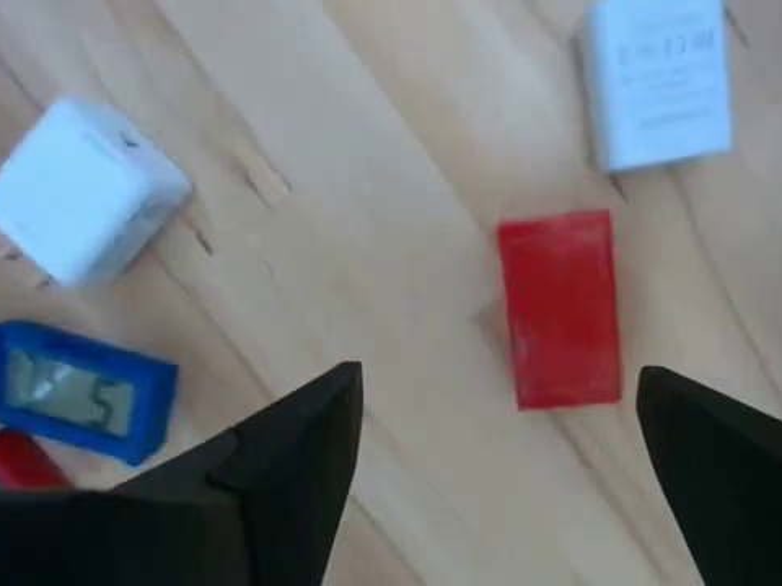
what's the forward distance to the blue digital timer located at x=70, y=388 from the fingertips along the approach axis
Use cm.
It's 6.1 centimeters.
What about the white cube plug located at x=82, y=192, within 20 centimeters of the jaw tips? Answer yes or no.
yes
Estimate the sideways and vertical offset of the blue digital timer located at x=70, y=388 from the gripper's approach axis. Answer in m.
Go 0.142 meters left and 0.037 meters down.
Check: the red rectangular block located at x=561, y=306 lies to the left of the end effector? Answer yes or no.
no
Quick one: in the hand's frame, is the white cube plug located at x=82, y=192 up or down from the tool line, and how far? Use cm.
Move the gripper 3.0 centimeters up.
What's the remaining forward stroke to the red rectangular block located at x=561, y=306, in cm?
About 5.4 centimeters.
